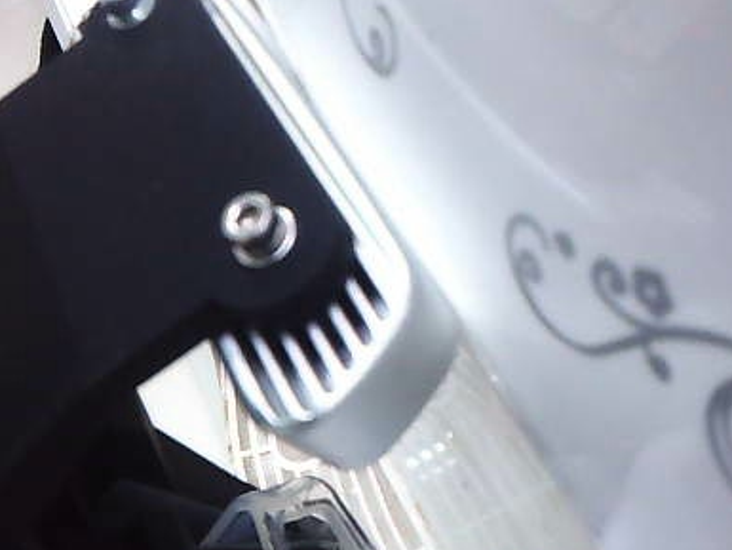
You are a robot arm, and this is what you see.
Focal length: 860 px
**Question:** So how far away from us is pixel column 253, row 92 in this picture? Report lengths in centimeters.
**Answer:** I'd estimate 10 centimeters.

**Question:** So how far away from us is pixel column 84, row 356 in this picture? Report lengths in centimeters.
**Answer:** About 9 centimeters from the camera.

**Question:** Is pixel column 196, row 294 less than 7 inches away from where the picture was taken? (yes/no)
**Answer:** yes

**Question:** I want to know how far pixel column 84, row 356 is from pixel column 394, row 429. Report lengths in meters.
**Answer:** They're about 0.04 meters apart.

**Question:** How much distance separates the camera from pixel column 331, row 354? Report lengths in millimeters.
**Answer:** That's 90 millimeters.

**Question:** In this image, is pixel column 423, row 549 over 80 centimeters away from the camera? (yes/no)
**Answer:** no

